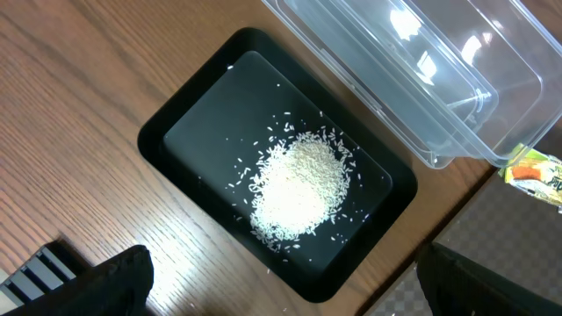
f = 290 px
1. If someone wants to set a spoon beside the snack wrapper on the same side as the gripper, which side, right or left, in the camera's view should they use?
left
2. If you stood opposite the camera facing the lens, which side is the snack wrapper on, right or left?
left
